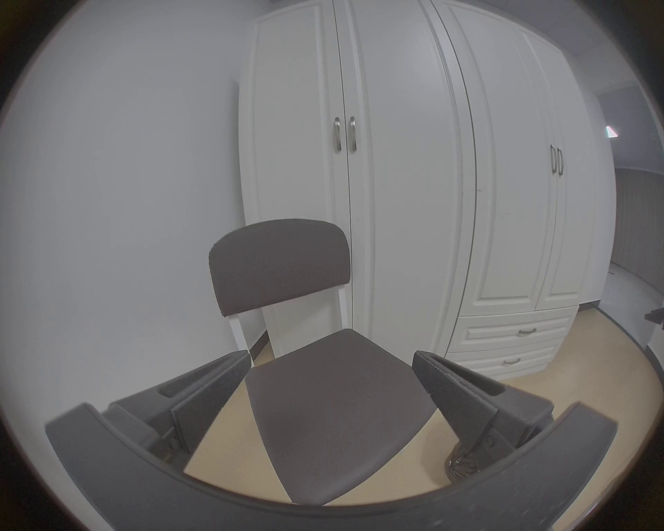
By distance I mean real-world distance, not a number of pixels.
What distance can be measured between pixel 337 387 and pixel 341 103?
2.586ft

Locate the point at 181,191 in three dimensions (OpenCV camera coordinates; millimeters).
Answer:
(-573, -290, 534)

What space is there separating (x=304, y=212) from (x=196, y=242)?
0.478 m

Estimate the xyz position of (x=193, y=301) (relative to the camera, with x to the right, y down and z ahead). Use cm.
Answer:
(-55.8, 14.2, 61.1)

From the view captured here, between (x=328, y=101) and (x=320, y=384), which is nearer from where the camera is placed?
(x=320, y=384)

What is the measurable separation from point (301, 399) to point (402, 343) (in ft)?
1.536

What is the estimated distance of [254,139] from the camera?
1.723 ft

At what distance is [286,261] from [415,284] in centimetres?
42.2

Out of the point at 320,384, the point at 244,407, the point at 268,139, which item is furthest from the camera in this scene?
the point at 244,407

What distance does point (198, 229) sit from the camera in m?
0.635

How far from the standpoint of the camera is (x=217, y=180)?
70.5cm

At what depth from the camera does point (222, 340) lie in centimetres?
75.2

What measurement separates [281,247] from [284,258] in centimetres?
2.8

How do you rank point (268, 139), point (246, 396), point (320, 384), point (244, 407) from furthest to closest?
point (246, 396), point (244, 407), point (268, 139), point (320, 384)

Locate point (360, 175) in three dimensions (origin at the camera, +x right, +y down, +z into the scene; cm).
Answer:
(9.1, -27.2, 50.0)

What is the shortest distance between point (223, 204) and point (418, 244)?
2.821 feet

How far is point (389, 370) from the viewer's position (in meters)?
0.408

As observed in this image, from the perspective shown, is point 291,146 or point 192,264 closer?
point 291,146

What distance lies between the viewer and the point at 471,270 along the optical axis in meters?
0.507

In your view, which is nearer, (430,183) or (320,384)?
(320,384)

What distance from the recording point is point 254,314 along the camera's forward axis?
100.3cm

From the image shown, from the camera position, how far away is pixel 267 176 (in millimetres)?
561

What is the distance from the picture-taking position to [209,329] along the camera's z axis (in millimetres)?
686
